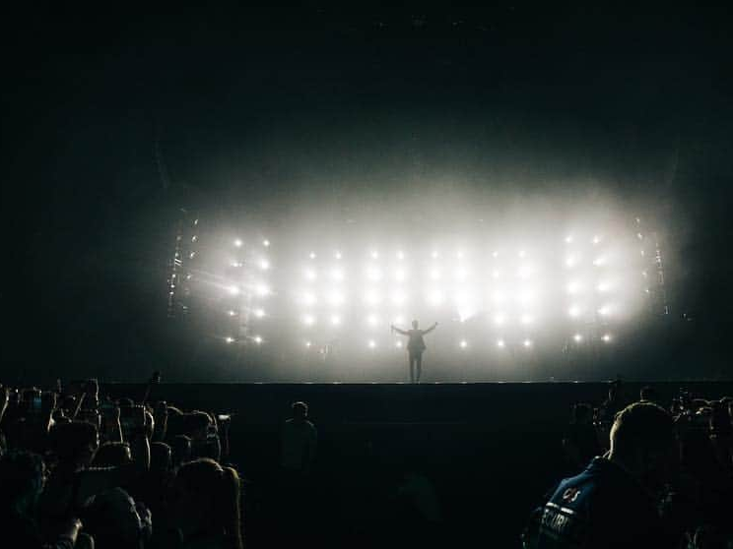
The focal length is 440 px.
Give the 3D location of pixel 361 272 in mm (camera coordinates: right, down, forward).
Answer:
(-195, -180, 24609)

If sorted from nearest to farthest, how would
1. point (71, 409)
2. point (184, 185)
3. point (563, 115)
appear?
point (71, 409) < point (563, 115) < point (184, 185)

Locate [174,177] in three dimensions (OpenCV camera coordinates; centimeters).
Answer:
(-944, -492, 2307)

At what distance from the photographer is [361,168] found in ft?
77.2

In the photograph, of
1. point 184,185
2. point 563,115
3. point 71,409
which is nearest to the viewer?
point 71,409

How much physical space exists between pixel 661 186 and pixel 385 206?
45.0ft

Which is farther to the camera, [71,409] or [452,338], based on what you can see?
[452,338]

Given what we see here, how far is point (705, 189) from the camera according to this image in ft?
57.8

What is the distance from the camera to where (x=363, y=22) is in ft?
50.0

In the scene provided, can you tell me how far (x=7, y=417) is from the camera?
6558 mm

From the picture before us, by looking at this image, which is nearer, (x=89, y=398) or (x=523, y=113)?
(x=89, y=398)

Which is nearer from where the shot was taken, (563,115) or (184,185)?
(563,115)

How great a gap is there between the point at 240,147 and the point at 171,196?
416 cm

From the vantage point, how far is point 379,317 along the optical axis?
2446 cm

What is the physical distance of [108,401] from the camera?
28.1ft

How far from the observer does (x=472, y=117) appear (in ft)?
67.3

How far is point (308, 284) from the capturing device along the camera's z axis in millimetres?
24860

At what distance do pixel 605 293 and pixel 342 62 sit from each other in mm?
16270

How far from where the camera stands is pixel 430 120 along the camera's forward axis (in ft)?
68.7

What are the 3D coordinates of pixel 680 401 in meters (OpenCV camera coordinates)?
(6.15, 2.50, 8.21)

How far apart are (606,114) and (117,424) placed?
21.0 m

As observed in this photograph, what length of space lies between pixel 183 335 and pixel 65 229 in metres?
6.80

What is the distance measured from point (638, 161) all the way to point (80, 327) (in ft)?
85.9
